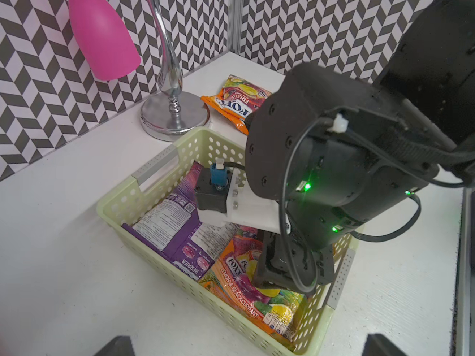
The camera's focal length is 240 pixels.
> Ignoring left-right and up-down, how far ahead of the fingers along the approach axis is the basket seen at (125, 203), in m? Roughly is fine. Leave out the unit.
0.24
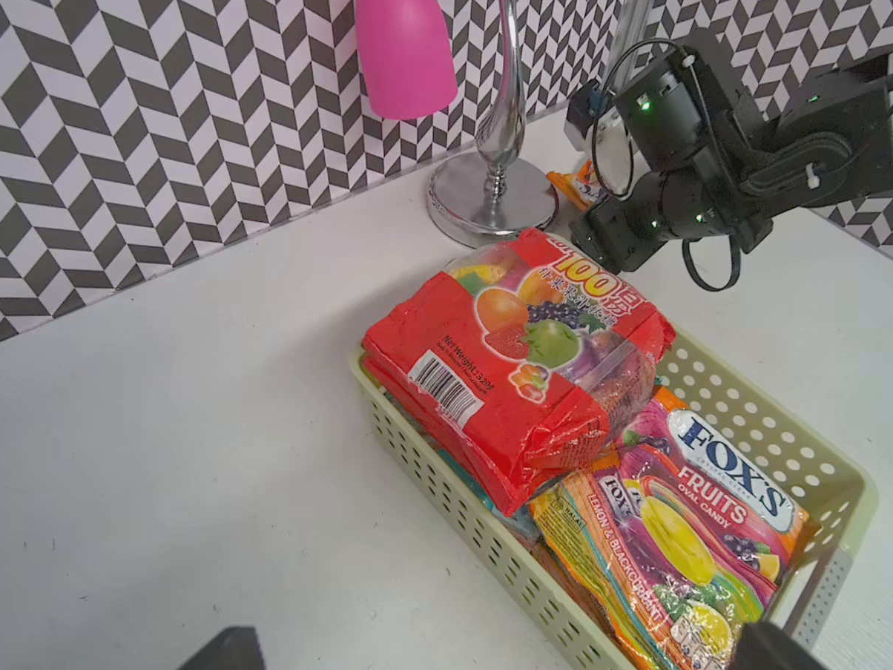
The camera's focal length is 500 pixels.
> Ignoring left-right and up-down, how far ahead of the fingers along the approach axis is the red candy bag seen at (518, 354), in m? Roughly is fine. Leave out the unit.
0.21
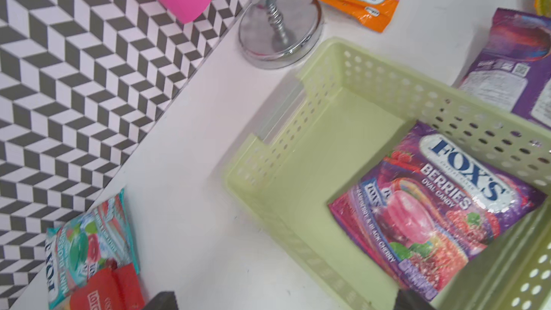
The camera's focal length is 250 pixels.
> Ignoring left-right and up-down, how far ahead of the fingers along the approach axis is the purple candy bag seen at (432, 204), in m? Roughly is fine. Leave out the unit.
0.15
